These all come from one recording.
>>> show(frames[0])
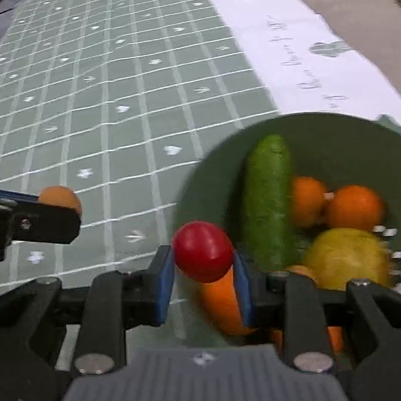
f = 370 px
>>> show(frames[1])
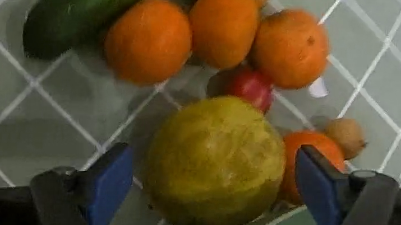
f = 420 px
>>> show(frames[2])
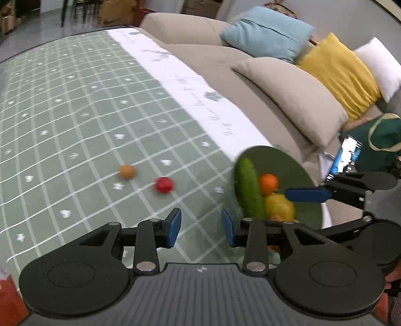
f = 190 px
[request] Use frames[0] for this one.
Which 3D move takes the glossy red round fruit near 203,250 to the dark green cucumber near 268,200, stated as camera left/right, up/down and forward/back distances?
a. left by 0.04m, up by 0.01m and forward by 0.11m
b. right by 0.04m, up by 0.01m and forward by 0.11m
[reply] b.
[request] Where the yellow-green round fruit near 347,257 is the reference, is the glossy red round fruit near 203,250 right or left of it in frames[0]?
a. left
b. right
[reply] a.
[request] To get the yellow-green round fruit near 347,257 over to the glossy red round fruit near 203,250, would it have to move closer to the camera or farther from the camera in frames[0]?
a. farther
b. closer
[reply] b.
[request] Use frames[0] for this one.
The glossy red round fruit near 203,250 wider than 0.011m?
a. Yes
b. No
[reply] a.
